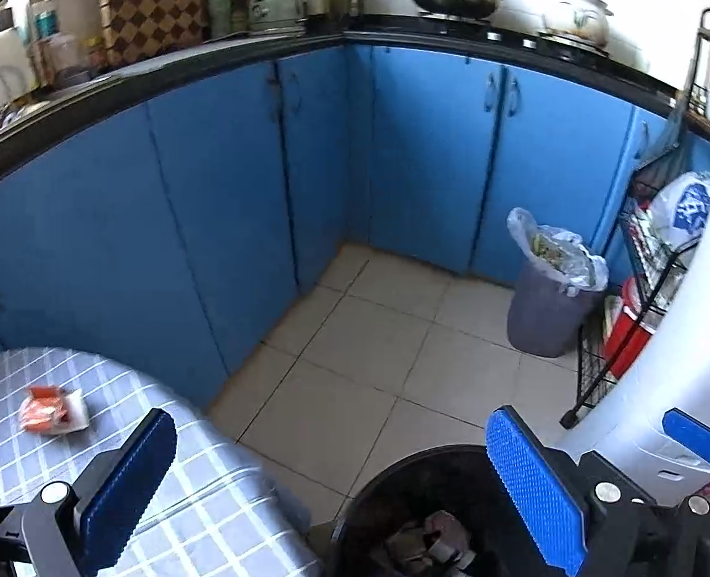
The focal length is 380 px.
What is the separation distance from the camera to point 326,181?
3.598ft

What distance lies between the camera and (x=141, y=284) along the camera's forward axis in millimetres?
573

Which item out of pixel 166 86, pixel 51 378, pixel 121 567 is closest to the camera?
pixel 121 567

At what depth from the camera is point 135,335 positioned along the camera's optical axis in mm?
586

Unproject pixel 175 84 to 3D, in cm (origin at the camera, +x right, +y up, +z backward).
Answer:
(-28.3, 33.6, -50.7)

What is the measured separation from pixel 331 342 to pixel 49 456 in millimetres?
883

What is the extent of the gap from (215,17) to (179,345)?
42.71 inches

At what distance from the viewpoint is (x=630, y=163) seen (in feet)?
2.586

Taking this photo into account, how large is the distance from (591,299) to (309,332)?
79.2 cm

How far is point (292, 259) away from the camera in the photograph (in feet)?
3.487

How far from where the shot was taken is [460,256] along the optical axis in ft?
4.028

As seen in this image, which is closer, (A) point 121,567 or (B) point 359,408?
(A) point 121,567

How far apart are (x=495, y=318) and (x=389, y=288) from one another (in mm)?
359

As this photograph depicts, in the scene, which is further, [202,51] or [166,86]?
[202,51]

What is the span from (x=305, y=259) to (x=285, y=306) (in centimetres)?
14.8

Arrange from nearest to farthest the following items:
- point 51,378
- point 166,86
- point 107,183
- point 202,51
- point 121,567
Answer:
point 121,567 → point 51,378 → point 107,183 → point 166,86 → point 202,51

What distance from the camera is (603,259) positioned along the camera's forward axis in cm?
85.7

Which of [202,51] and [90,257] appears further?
[202,51]

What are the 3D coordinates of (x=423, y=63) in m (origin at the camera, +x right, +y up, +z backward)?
(0.191, 0.607, -0.893)

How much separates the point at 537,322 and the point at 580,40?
873mm

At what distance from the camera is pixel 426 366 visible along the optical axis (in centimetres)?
101.5

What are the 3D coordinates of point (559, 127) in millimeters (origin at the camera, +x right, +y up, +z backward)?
(546, 431, -845)

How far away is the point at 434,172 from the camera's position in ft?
3.565
